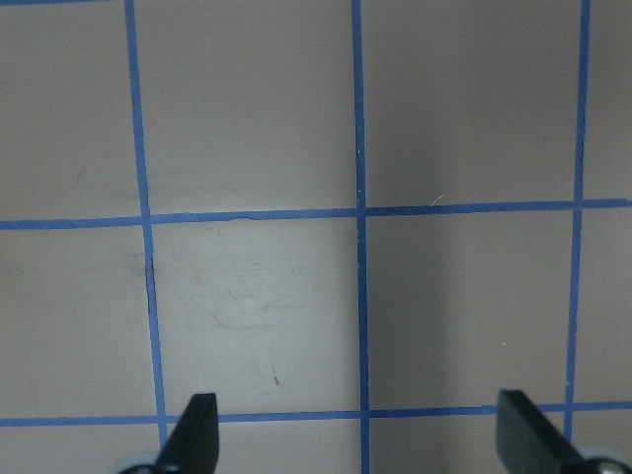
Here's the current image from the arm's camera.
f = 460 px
Input: Can you tell how far the spot at pixel column 283, row 293 is from the camera?
A: 29 centimetres B: 9 centimetres C: 16 centimetres D: 52 centimetres
Output: D
Input: Can you tell how far the spot at pixel column 407, row 207 is from the camera?
A: 83 centimetres B: 223 centimetres C: 51 centimetres D: 136 centimetres
Output: C
Input: Can you tell how far the spot at pixel column 358, row 247 is from the camera?
A: 33 centimetres B: 51 centimetres
Output: B
Input: Can you tell how far the spot at pixel column 534, row 427 is from the camera?
A: 12 centimetres B: 23 centimetres
Output: A
Input: Can you tell how far the spot at pixel column 446, row 290 is from the camera?
A: 52 centimetres B: 24 centimetres
Output: A
Input: Can you tell how far the spot at pixel column 140, row 211 is from the camera?
A: 164 centimetres B: 51 centimetres C: 91 centimetres D: 28 centimetres
Output: B
Input: What's the camera depth reading for the spot at pixel column 145, row 34?
A: 85 centimetres B: 48 centimetres
Output: B
Input: Checking: how far is the spot at pixel column 534, row 427 from the spot at pixel column 140, row 211?
A: 184 centimetres B: 363 centimetres C: 47 centimetres D: 93 centimetres
Output: C
